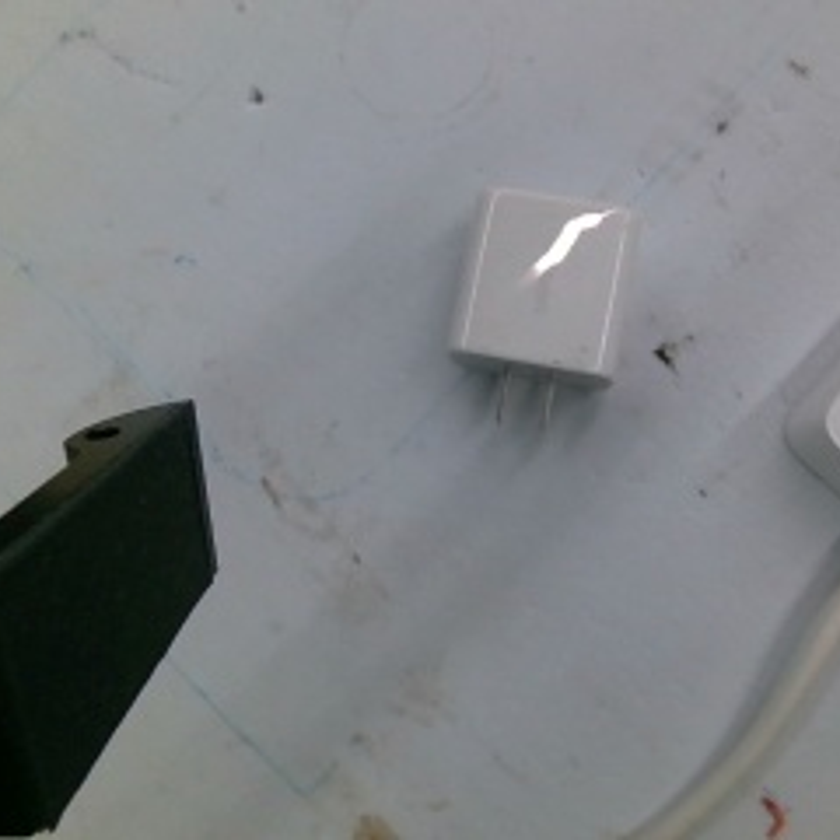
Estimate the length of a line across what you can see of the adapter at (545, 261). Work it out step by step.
Real size ≈ 5.1 cm
Edge pixels: (528, 376), (556, 197)
Size in the image = sqrt((556 - 528)^2 + (376 - 197)^2) = 181 px
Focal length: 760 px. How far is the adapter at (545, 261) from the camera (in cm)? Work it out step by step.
Depth = focal length * real size / size in the image = 760 * 5.1 / 181 = 21.4 cm
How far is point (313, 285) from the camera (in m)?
0.236
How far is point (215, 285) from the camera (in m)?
0.237
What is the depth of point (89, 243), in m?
0.240
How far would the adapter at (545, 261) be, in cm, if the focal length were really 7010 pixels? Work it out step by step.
Depth = focal length * real size / size in the image = 7010 * 5.1 / 181 = 197.5 cm
